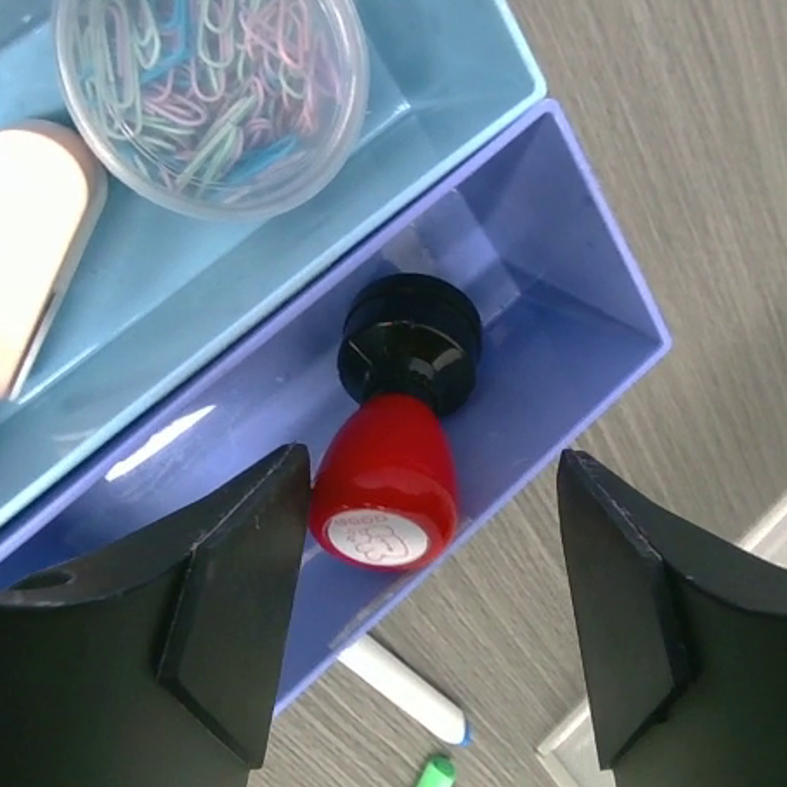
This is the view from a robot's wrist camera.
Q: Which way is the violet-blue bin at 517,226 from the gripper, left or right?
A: right
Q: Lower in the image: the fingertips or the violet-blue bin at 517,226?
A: the fingertips
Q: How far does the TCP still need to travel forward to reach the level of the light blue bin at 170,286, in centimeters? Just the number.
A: 5.7
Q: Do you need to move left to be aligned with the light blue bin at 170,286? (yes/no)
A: yes
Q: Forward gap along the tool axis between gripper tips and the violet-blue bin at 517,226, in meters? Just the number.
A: 0.078
